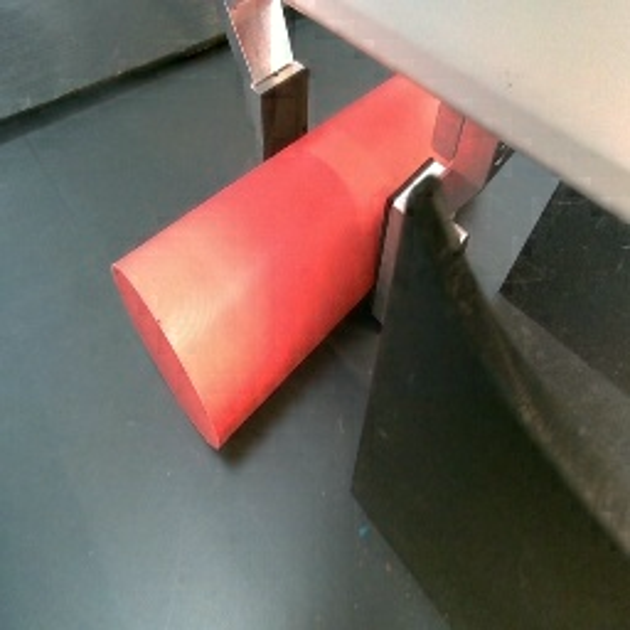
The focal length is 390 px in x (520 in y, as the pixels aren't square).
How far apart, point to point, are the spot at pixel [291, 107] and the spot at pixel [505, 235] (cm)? Roughly 9.9 centimetres.
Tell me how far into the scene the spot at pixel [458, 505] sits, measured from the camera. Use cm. 6.9 centimetres, roughly.
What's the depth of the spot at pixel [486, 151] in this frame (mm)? I'd estimate 101 millimetres.
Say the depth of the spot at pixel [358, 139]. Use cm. I'd say 14.2 centimetres.
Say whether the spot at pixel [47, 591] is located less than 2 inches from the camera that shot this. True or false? false
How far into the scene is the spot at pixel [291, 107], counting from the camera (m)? About 0.154 metres.
